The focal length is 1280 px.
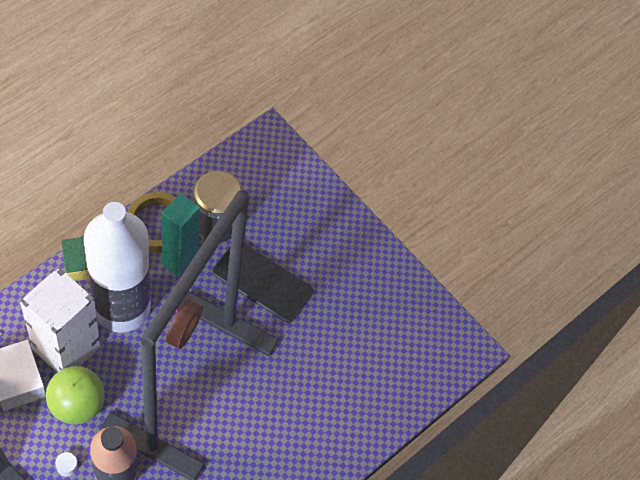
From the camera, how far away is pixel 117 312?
1.891 meters

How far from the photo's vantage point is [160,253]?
2.026 m

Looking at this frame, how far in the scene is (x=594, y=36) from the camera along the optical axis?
3280 mm

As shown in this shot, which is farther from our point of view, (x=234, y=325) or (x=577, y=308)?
(x=577, y=308)

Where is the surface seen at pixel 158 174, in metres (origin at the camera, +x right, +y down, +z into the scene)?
(-0.374, -0.152, 2.968)

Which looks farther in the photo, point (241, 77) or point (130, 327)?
point (241, 77)

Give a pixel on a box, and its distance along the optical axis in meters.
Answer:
[180, 234], 1.875 meters

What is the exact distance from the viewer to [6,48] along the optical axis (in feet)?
10.100

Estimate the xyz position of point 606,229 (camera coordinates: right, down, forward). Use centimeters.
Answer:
(67.6, -2.5, 302.7)

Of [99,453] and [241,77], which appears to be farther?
[241,77]

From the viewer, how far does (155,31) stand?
10.320 feet

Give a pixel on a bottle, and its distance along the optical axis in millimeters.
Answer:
[114, 454], 1736 millimeters

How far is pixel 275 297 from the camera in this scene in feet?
6.574

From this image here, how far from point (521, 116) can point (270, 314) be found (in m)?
1.348

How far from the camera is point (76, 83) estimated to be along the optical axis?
3.055m

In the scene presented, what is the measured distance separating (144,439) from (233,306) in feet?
0.765

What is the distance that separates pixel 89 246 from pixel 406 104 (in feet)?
4.951

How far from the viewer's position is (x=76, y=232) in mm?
2879

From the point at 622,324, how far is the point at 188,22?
176.8 cm
